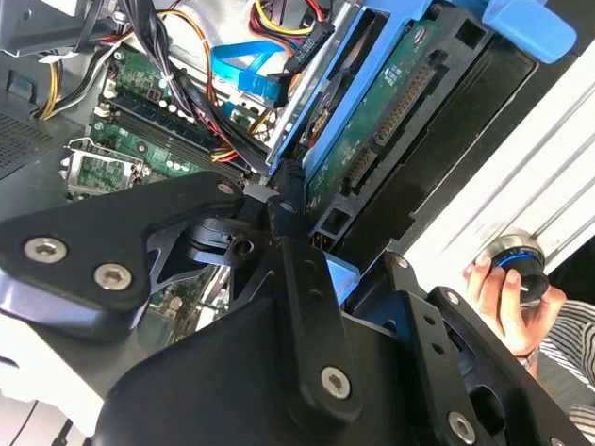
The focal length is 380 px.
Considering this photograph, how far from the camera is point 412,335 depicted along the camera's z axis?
3.35 inches

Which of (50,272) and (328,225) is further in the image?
(328,225)

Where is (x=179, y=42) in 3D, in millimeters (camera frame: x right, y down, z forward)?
(-103, -157, 323)

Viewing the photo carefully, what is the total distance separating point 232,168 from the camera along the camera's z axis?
368mm

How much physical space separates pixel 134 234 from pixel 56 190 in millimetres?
356

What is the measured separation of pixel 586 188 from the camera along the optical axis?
39.5 centimetres

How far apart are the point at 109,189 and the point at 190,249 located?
0.34 metres

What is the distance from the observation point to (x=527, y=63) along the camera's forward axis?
0.10 metres

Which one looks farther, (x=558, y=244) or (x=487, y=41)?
(x=558, y=244)

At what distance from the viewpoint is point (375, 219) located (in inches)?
4.87

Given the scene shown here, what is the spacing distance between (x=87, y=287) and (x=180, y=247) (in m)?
0.04

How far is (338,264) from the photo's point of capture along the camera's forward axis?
12.1 cm

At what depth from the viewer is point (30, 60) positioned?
0.33 meters

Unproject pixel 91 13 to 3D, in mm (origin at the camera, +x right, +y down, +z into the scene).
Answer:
(-134, -136, 240)

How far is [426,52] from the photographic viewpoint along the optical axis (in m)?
0.10

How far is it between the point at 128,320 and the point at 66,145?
0.34 meters

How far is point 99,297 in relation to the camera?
61mm

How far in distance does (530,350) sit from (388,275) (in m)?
0.45

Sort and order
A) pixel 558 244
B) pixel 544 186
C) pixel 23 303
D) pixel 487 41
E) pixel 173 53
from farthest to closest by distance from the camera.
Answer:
pixel 558 244 → pixel 544 186 → pixel 173 53 → pixel 487 41 → pixel 23 303

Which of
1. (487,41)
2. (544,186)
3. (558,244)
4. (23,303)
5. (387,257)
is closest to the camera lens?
(23,303)

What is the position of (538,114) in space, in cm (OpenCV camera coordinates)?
(23.3, -10.5, 35.7)

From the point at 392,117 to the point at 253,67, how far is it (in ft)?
0.68
